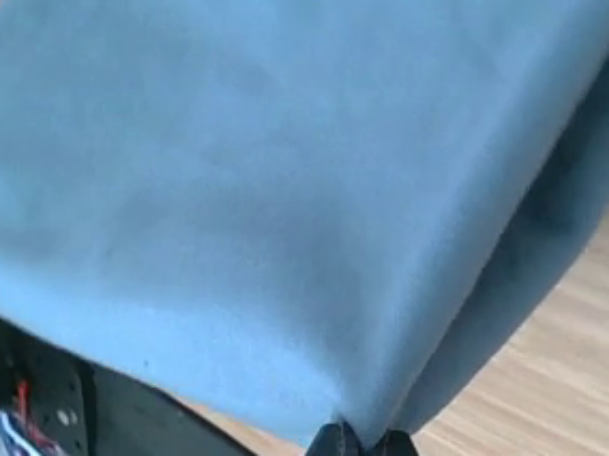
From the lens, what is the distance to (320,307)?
183 mm

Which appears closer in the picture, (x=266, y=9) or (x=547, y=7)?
(x=547, y=7)

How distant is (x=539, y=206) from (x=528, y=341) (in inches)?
2.34

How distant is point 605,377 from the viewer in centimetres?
23.0

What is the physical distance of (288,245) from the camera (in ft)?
0.686

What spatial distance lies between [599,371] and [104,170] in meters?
0.156

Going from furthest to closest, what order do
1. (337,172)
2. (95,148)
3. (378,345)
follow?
(95,148) > (337,172) > (378,345)

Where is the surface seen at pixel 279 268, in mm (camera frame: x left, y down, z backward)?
(6, 10, -201)

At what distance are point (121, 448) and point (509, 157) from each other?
36.4cm

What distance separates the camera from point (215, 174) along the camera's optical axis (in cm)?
24.1

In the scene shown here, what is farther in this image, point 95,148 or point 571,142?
point 95,148

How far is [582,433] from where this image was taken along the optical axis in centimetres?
24.0

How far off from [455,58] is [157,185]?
9.0 centimetres

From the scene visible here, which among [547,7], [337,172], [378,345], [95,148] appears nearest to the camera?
[378,345]

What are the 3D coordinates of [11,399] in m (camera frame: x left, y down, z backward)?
(0.183, 0.108, -0.535)

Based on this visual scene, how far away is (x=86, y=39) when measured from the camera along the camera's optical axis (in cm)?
29.7

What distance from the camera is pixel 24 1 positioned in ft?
1.039

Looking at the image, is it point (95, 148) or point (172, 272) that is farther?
point (95, 148)

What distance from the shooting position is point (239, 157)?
0.243 m

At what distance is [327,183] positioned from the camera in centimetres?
22.6

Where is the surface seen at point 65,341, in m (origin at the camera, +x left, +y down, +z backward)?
(0.064, 0.031, -0.231)

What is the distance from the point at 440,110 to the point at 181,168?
0.077m
